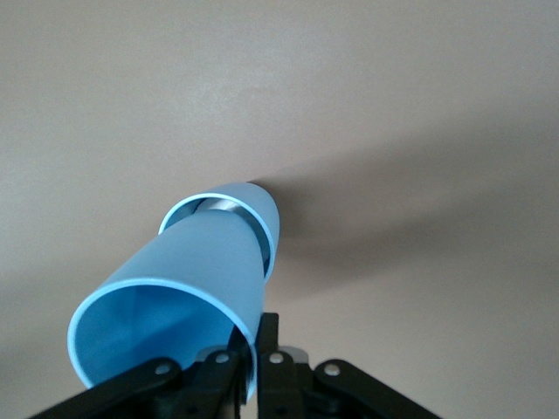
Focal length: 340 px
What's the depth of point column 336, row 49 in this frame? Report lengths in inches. 10.8 inches
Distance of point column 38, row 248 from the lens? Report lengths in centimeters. 35.3 centimeters
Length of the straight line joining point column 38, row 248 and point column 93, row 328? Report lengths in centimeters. 28.1 centimeters
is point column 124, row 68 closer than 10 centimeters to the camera no
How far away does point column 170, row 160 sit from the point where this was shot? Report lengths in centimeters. 31.3 centimeters
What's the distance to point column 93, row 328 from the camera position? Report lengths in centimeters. 13.6 centimeters
